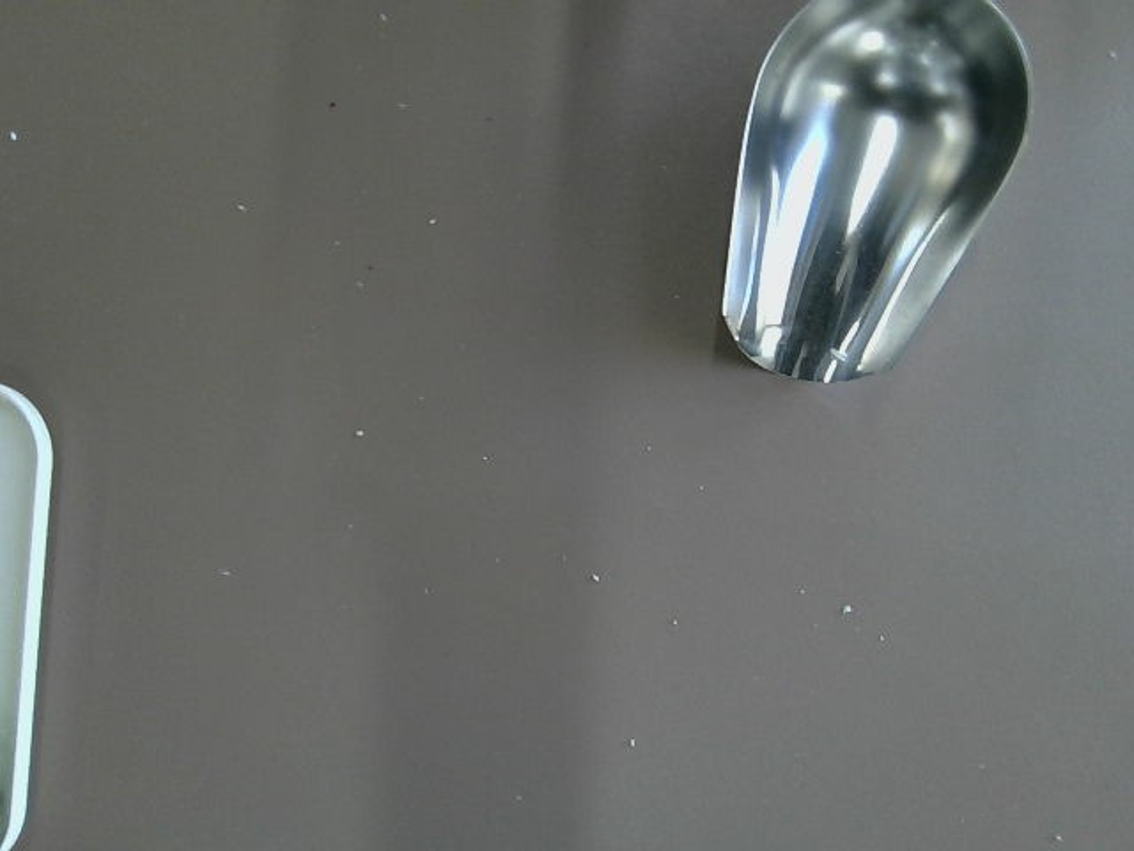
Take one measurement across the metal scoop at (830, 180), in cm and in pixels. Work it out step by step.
True size: about 9.0 cm
Endpoints: (741, 169), (989, 202)
Size in pixels = sqrt((989 - 741)^2 + (202 - 169)^2) = 250 px
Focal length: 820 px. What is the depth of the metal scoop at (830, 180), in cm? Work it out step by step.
Depth = focal length * true size / size in pixels = 820 * 9.0 / 250 = 29.5 cm
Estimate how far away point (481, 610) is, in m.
0.346
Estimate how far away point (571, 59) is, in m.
0.346
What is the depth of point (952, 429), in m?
0.329
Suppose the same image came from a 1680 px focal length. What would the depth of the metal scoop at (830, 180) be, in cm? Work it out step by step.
Depth = focal length * true size / size in pixels = 1680 * 9.0 / 250 = 60.5 cm
